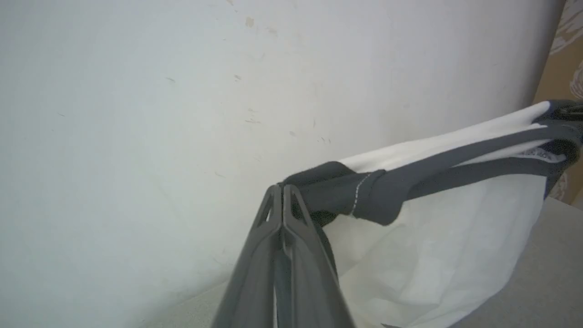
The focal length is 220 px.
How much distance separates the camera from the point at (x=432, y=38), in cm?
About 53.4 centimeters
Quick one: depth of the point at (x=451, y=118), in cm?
About 68.5 centimeters
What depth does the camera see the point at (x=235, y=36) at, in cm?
About 35.8 centimeters
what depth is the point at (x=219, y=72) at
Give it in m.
About 0.369 meters
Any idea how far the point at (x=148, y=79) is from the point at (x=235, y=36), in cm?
About 14.8 centimeters
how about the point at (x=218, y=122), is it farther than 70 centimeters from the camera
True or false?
False
